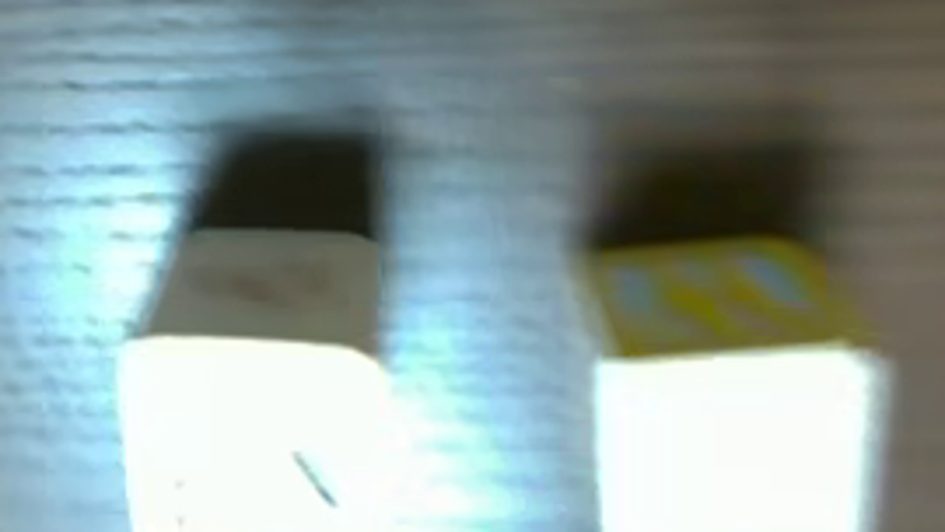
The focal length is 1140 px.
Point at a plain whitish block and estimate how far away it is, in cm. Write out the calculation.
Location: (257, 386)
Edges: (120, 397), (390, 397)
Size in pixels = 390 − 120 = 270 px
True size ≈ 3.1 cm
Depth = focal length × true size ÷ size in pixels = 1140 × 3.1 ÷ 270 = 13.1 cm
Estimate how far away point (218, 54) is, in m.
0.144
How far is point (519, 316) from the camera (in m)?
0.159
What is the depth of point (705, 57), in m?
0.143
